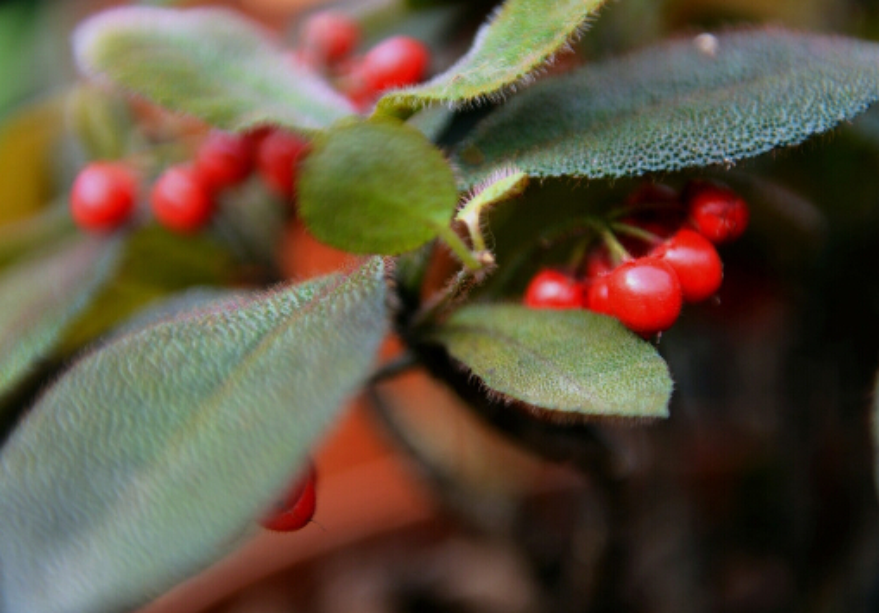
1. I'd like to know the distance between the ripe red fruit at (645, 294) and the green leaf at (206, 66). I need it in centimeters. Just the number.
5.3
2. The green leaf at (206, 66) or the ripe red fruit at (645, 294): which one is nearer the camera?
ripe red fruit
